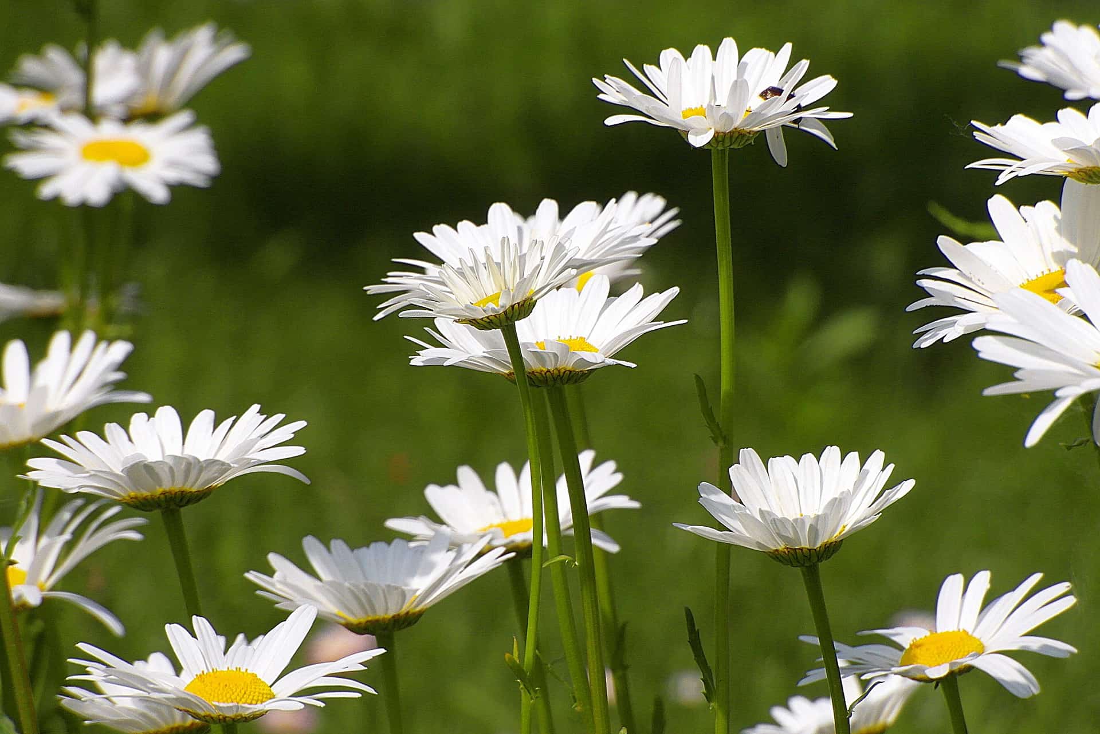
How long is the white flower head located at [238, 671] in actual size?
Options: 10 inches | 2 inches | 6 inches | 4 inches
2 inches

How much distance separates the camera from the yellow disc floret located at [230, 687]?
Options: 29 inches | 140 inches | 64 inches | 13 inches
13 inches

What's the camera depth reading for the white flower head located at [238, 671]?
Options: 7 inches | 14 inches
14 inches

